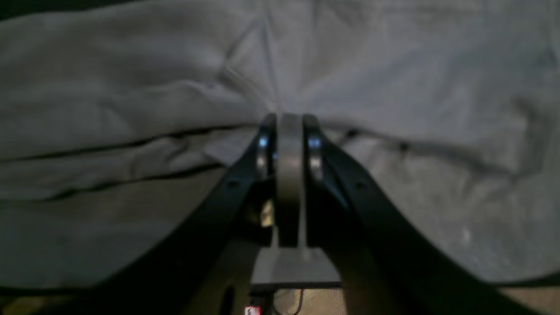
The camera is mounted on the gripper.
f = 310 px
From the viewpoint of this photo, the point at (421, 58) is 19.7 cm away.
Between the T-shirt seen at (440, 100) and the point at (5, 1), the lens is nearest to the T-shirt seen at (440, 100).
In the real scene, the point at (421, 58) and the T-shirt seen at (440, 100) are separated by 3.0 cm, point to point.
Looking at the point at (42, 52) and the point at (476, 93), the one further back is the point at (42, 52).
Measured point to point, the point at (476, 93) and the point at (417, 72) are 4.1 cm apart.
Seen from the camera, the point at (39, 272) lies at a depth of 24.0 cm.
